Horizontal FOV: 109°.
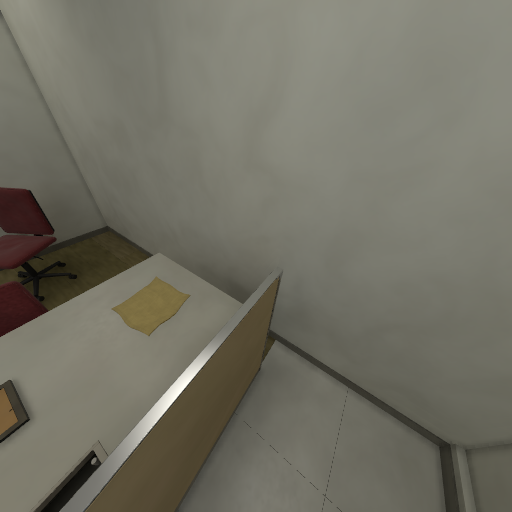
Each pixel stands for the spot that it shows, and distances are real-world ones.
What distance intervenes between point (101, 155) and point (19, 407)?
6.374 ft

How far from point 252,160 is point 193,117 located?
408mm

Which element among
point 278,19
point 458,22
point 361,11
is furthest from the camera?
point 278,19

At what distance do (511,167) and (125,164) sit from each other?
2159 millimetres

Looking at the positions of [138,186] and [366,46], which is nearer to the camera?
[366,46]

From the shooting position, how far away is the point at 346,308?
3.362ft

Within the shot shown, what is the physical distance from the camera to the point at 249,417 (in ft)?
3.90

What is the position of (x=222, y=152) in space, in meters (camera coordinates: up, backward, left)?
(0.547, -0.965, 0.177)

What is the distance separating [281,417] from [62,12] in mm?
2853

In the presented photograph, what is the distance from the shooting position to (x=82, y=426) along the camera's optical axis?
57.4 cm

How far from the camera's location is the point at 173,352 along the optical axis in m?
0.76

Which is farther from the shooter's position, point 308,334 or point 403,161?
point 308,334

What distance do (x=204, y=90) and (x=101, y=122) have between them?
1.18 m

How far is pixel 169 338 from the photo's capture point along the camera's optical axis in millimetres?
805

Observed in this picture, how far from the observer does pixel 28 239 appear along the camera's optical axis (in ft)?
5.56

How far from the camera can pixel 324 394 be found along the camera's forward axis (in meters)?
1.32

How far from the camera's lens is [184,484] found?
797 mm

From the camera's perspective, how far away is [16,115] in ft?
5.53

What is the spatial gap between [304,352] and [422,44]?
5.398 ft

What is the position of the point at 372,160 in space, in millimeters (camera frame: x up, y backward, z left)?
(335, -642, -409)

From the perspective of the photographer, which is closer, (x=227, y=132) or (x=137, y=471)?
(x=137, y=471)

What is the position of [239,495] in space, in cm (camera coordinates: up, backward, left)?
(-124.2, -94.8, 8.6)

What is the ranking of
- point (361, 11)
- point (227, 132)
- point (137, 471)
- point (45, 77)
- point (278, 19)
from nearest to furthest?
point (137, 471) < point (361, 11) < point (278, 19) < point (227, 132) < point (45, 77)
